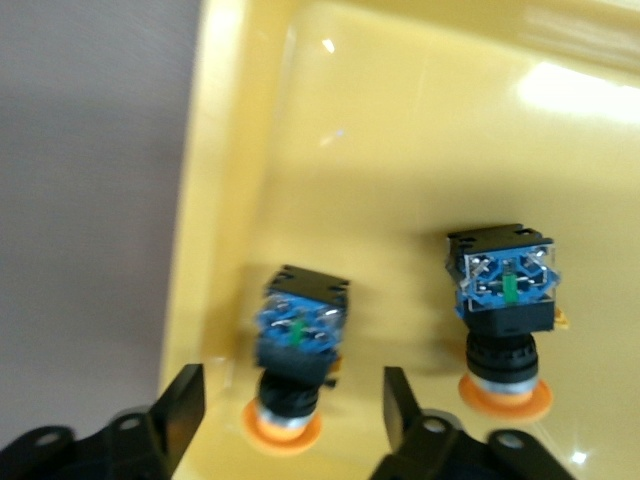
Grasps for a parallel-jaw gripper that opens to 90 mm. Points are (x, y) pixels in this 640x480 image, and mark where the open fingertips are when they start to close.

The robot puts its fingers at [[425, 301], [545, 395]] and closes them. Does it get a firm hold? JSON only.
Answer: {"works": false, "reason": "slips"}

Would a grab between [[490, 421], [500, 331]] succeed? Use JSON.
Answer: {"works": false, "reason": "finger_hits_object"}

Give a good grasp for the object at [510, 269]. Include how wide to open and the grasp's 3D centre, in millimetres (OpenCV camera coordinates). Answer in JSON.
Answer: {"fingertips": [[429, 319], [569, 300]], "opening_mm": 62, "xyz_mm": [79, 31, 173]}

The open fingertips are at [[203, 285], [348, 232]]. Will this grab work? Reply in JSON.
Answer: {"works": false, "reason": "slips"}

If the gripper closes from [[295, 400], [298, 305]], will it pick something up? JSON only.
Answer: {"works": false, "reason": "too_narrow"}

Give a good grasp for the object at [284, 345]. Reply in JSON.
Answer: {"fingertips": [[239, 333], [360, 360]]}

